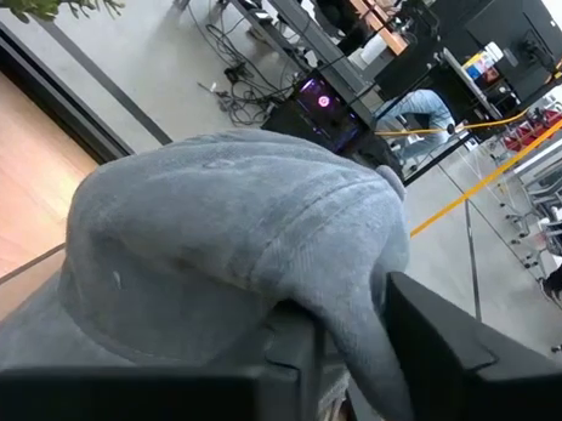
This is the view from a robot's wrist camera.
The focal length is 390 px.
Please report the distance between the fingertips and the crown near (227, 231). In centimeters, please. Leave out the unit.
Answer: 4.0
